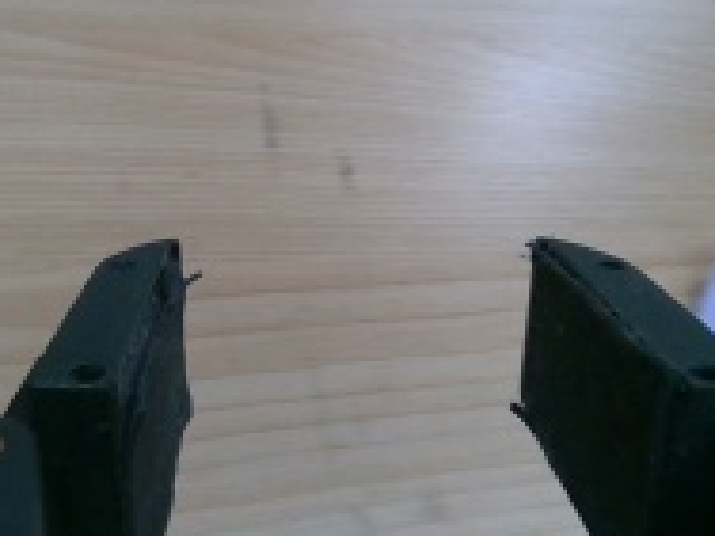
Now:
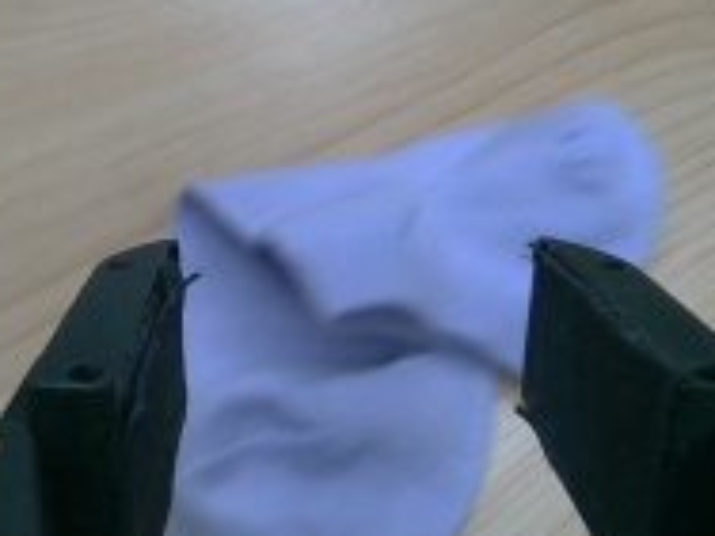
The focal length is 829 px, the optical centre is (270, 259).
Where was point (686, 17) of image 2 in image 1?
out of view
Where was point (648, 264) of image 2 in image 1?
out of view
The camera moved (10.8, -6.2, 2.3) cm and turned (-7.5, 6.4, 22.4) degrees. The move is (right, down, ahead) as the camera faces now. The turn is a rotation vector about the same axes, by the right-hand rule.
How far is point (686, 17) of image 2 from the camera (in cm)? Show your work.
Same point in image 1: out of view, so can't triangulate
Estimated depth ≈ 25.9 cm
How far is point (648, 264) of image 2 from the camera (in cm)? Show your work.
Same point in image 1: out of view, so can't triangulate
Estimated depth ≈ 20.8 cm
